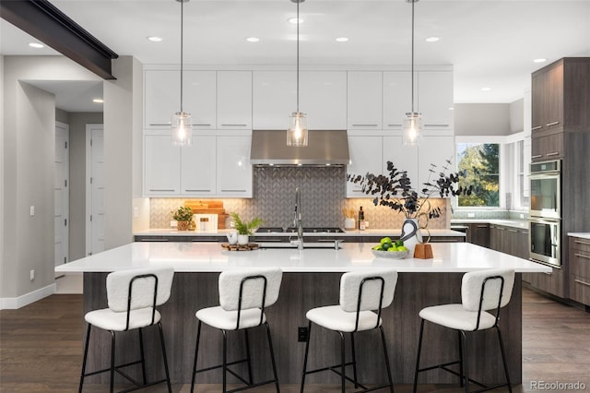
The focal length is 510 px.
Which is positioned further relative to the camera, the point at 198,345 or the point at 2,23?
the point at 2,23

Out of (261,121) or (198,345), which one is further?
(261,121)

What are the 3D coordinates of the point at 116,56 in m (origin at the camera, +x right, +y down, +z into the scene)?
(-2.02, -1.58, 5.76)

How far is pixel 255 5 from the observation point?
13.9 ft

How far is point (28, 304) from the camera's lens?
5984 millimetres

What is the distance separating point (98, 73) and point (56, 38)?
1.16 metres

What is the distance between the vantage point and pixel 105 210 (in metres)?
5.80

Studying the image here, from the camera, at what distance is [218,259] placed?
11.3 ft

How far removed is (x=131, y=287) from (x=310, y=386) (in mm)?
1452

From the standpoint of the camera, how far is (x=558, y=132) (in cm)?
598

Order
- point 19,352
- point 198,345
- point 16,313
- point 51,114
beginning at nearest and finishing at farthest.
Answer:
1. point 198,345
2. point 19,352
3. point 16,313
4. point 51,114

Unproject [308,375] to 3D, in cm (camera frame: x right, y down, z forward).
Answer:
(9, 126, 359)

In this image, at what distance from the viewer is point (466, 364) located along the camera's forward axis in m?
2.97

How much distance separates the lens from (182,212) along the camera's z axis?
20.1 feet

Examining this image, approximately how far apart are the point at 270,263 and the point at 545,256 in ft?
14.2

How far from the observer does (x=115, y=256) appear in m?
3.67

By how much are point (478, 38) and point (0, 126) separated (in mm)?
5273

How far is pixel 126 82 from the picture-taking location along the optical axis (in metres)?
5.82

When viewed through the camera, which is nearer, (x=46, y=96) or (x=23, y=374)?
(x=23, y=374)

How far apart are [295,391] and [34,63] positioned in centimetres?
481

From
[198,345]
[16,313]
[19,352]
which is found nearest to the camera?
[198,345]

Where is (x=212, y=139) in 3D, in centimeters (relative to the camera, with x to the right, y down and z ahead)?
(-99, -68, 613)

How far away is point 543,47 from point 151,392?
505cm
